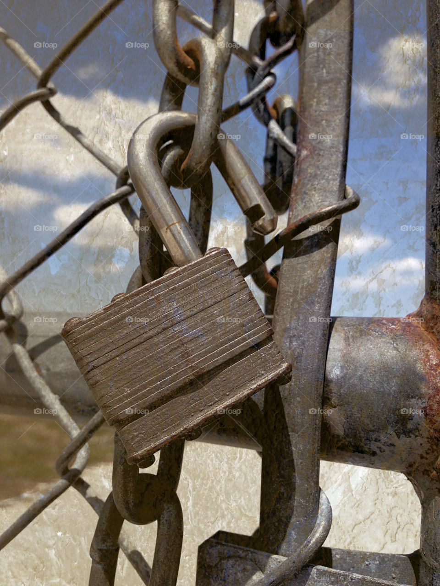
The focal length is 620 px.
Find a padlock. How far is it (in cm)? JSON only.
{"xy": [173, 326], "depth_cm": 13.2}
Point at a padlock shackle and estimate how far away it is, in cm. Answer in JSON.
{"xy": [166, 200], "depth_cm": 14.4}
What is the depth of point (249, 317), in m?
0.134
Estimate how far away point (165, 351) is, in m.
0.130
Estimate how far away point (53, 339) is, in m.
0.174
